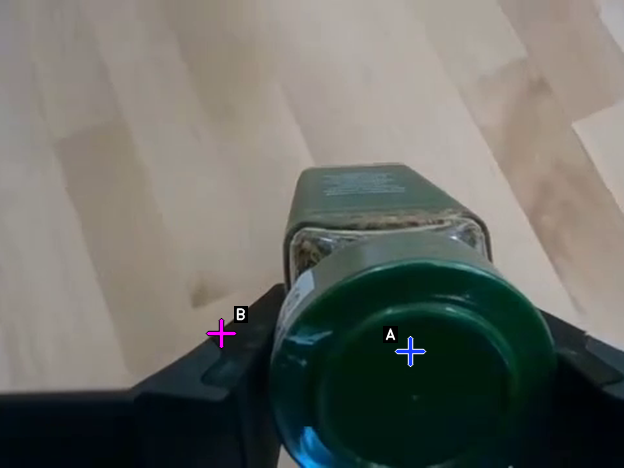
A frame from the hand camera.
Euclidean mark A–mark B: 35 millimeters
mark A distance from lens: 62 millimeters
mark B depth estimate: 78 millimeters
